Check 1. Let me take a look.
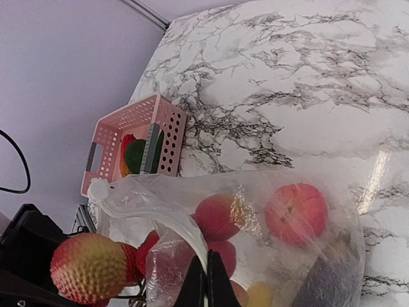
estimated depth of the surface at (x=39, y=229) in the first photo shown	0.154 m
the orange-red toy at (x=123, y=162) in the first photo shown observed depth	0.454 m
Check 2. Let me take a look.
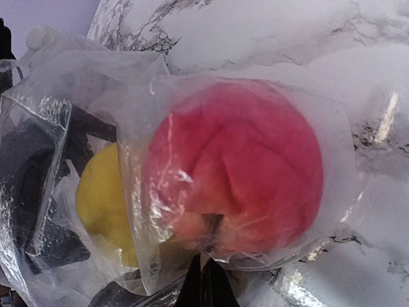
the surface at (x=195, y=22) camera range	0.166 m
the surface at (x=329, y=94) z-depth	0.091 m
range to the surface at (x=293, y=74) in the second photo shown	0.105 m
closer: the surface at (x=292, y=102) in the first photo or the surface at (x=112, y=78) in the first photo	the surface at (x=292, y=102) in the first photo
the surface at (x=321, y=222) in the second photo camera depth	0.090 m
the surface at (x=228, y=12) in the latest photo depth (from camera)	0.140 m
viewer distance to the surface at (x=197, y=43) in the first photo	0.495 m
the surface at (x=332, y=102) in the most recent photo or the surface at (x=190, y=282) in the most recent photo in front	the surface at (x=190, y=282) in the most recent photo
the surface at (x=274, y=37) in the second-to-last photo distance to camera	0.338 m
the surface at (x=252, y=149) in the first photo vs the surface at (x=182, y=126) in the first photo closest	the surface at (x=252, y=149) in the first photo
